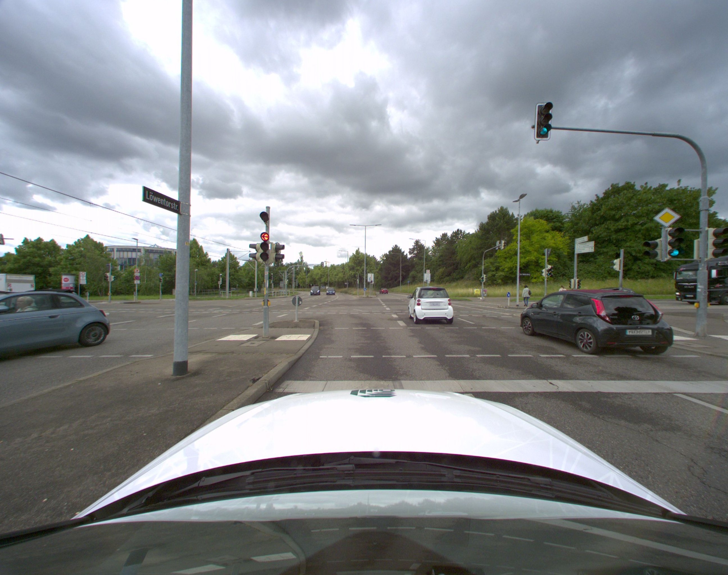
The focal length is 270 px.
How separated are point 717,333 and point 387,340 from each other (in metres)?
10.1

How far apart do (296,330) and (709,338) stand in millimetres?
12173

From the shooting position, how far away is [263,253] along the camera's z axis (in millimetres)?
8074

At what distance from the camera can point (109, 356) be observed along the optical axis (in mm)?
6161

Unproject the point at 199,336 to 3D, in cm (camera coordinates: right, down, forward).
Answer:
(-537, 159, 864)

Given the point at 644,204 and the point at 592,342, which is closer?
the point at 592,342

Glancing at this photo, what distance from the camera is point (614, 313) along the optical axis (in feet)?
19.0

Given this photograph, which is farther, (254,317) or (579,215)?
(579,215)

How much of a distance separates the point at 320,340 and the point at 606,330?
265 inches

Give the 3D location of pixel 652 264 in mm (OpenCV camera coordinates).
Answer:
(42411, -3147, 40692)

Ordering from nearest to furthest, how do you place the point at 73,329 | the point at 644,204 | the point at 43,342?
the point at 43,342, the point at 73,329, the point at 644,204

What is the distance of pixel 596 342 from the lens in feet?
19.4

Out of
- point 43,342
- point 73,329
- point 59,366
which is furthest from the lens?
point 73,329

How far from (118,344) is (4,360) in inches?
76.7

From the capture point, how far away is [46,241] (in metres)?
54.0

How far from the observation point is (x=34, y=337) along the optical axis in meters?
6.20

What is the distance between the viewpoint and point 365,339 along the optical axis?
8.06 metres

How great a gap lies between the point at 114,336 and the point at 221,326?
3.34 metres

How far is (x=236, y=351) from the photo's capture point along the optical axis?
6.42 m

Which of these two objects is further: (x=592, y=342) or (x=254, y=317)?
(x=254, y=317)

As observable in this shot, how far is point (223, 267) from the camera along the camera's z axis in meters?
69.1

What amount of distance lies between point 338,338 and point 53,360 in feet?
20.8

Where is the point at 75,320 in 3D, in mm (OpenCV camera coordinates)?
(-7425, 861, 6899)
